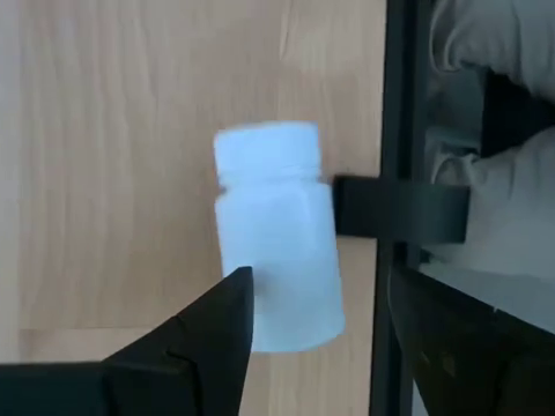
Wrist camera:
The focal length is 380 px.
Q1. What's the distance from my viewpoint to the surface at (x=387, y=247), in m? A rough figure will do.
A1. ~0.15 m.

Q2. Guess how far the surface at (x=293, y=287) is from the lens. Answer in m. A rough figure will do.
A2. ~0.11 m.

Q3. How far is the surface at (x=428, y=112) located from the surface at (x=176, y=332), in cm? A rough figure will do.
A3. ~15 cm.

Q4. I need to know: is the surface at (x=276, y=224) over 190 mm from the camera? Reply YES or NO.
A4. NO.

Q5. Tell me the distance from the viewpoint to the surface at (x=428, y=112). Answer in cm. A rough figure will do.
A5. ~17 cm.

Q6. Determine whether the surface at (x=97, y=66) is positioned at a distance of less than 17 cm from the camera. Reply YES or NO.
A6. YES.

